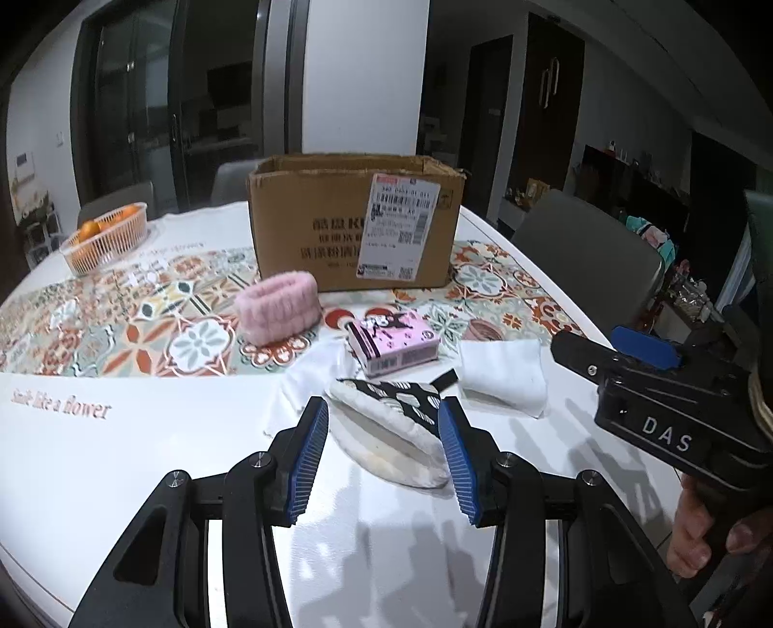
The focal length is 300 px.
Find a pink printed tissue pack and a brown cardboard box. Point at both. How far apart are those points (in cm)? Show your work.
Pink printed tissue pack: pixel (387, 343), depth ≈ 25.3 cm
Brown cardboard box: pixel (307, 201), depth ≈ 27.4 cm
Gap across the image ≈ 16.2 cm
Depth gap = 27.4 - 25.3 = 2.1 cm
Distance = √(gap across the image² + depth gap²) = √(16.2² + 2.1²) = 16.3 cm
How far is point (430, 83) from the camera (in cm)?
282.3
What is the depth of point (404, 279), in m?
0.358
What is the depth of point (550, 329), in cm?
33.1
